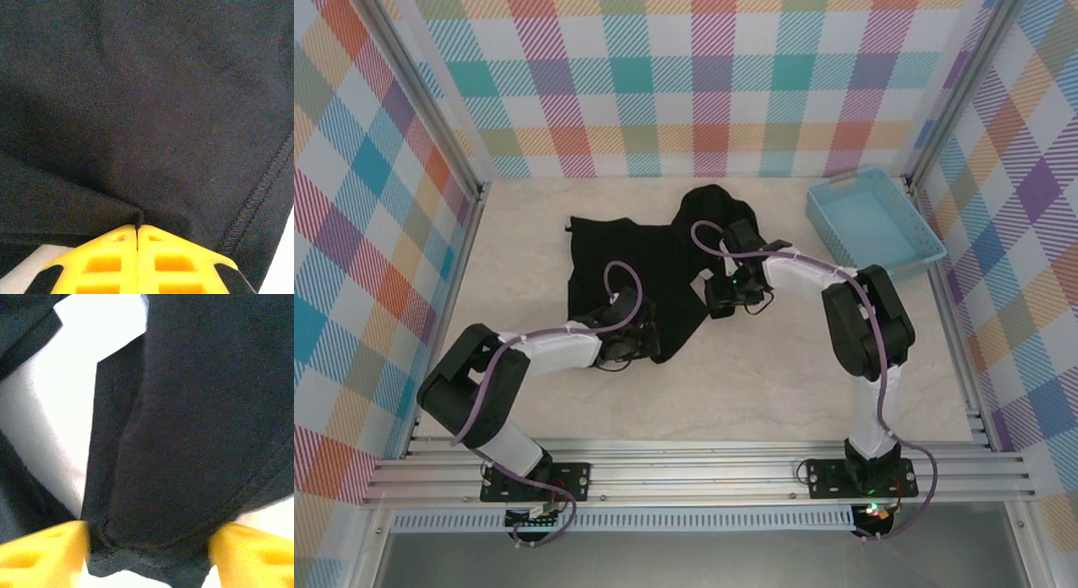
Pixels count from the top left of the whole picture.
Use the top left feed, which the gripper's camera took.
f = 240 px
### Are the camera and the point at <210, 73> less than 0.07 m apart?
A: Yes B: No
B

### Tell me the distance between the camera and the t-shirt at <127, 110>.
A: 0.071 m B: 0.162 m C: 0.107 m
C

### Check which of the stitched hem at <277, 162> and the point at <152, 197> is farther from the camera.
A: the stitched hem at <277, 162> B: the point at <152, 197>
A

### Less than 0.058 m from the camera: is that where the point at <141, 103> is?
A: Yes B: No
B

